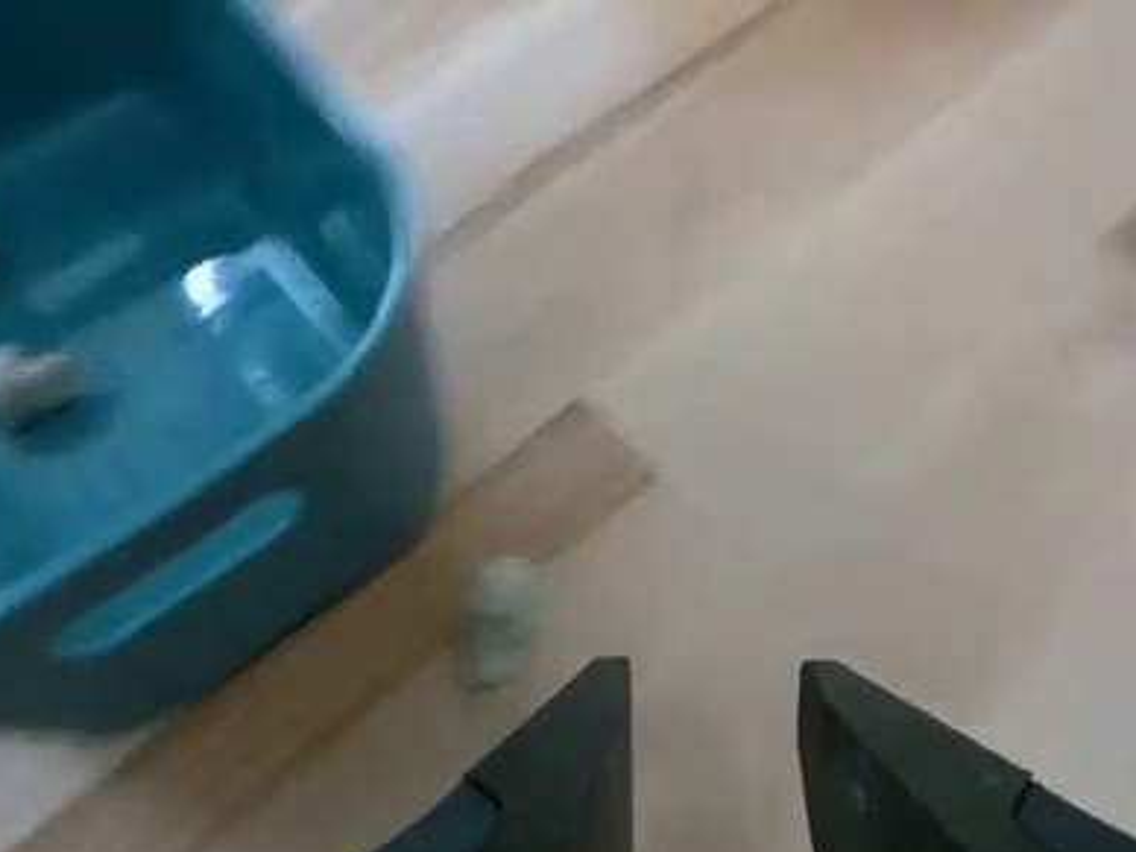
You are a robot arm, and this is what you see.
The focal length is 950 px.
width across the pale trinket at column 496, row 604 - 12 mm
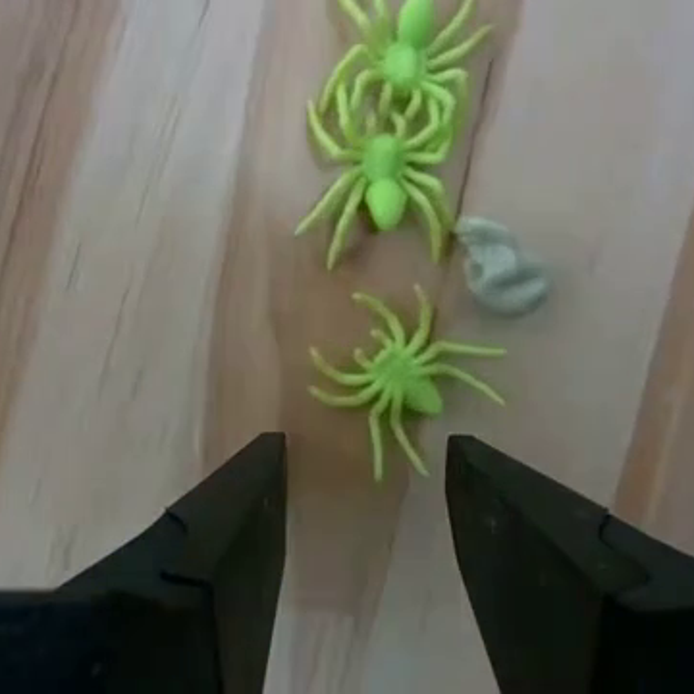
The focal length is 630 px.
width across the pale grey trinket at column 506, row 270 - 11 mm
